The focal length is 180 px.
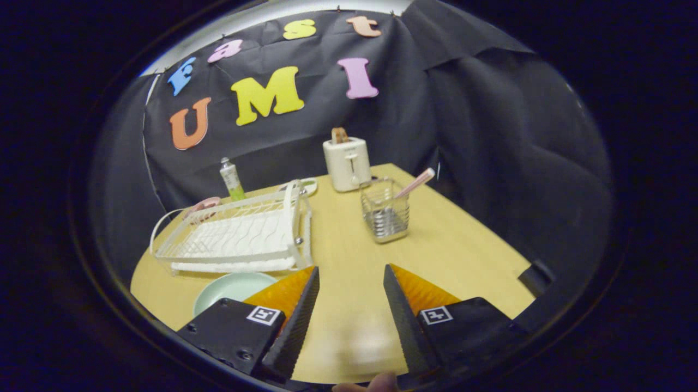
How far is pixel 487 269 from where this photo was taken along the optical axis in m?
0.197

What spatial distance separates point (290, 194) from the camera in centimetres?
28.1

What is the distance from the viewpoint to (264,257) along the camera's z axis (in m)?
0.213

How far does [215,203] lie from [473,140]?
1191 millimetres

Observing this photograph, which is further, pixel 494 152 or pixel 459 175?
pixel 459 175

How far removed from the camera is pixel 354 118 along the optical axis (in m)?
0.724

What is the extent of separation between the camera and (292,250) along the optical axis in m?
0.220

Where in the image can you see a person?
(387, 383)

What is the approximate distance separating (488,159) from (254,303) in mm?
853

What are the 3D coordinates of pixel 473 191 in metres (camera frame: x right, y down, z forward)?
(0.587, -0.052, 0.718)

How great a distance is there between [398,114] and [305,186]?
60.0cm

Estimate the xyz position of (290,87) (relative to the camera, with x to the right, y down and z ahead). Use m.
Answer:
(-0.283, -0.579, 0.586)

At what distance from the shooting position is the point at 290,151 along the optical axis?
72.8cm

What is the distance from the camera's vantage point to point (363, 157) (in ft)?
1.663

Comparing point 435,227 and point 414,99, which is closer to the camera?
point 435,227

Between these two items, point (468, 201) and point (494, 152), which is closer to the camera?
point (494, 152)

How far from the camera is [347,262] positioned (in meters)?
0.281

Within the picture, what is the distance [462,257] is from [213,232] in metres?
0.594
